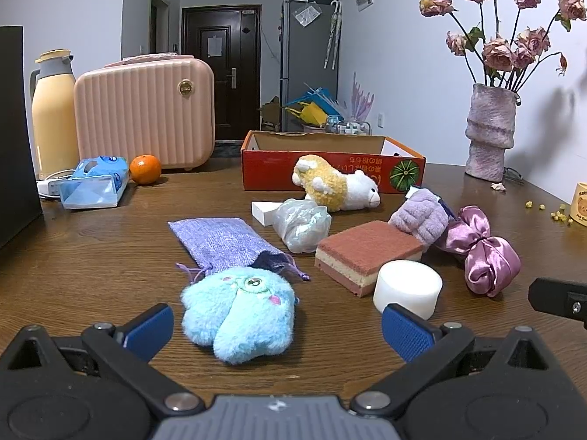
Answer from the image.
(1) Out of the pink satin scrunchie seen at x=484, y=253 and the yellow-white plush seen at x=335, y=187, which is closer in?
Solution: the pink satin scrunchie
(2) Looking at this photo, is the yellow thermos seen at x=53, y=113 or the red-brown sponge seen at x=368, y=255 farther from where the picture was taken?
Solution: the yellow thermos
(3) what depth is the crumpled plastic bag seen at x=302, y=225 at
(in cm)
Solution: 35.2 centimeters
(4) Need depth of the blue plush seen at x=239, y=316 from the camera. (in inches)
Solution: 8.8 inches
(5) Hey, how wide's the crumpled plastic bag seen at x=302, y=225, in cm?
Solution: 6.4 centimeters
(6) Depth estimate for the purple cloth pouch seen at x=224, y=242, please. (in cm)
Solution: 31.0 centimeters
